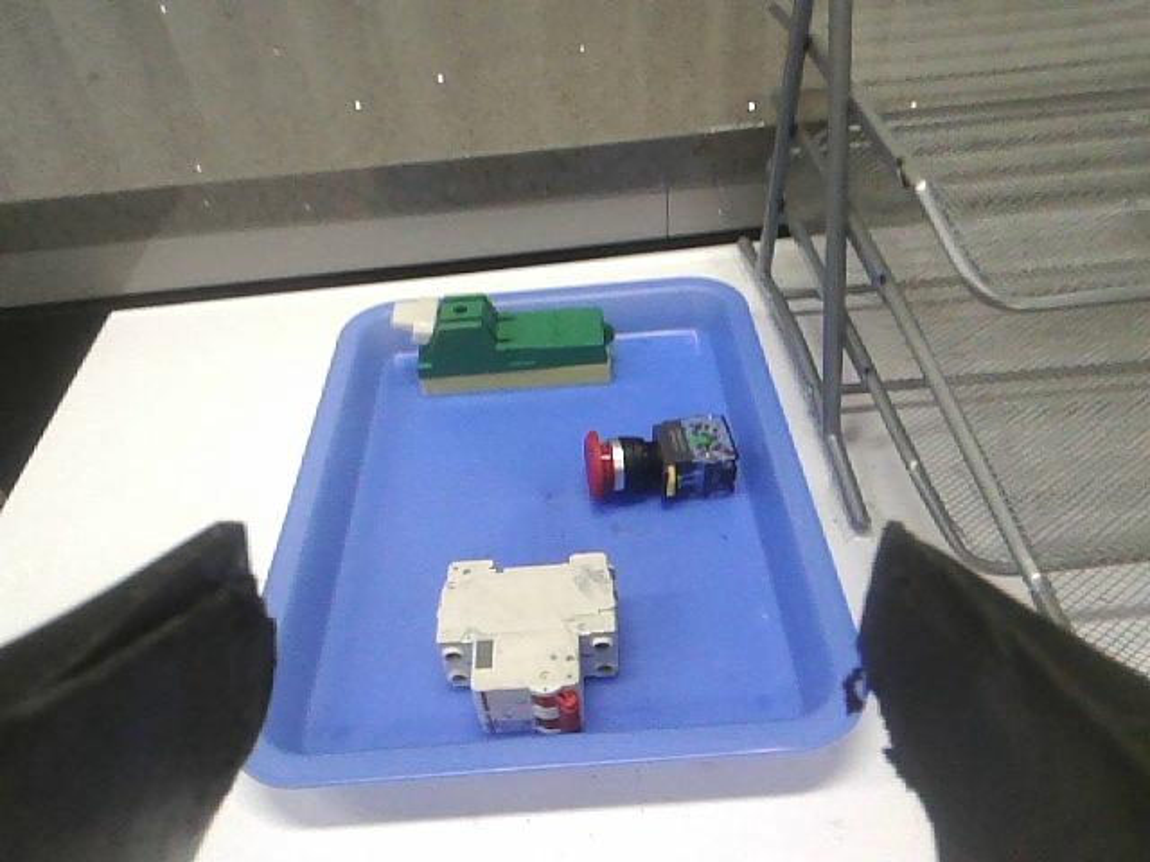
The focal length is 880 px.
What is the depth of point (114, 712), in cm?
7.1
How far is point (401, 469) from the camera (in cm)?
50.0
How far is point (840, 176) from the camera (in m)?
0.41
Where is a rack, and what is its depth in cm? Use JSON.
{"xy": [976, 157], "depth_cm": 40.8}
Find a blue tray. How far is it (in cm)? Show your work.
Position in the image: (737, 629)
Edges: (277, 548), (813, 509)
Size in pixels = sqrt((813 - 277)^2 + (548 - 509)^2) = 537 px
Actual size: about 25.6 cm
Depth = focal length * actual size / size in pixels = 880 * 25.6 / 537 = 42.0 cm
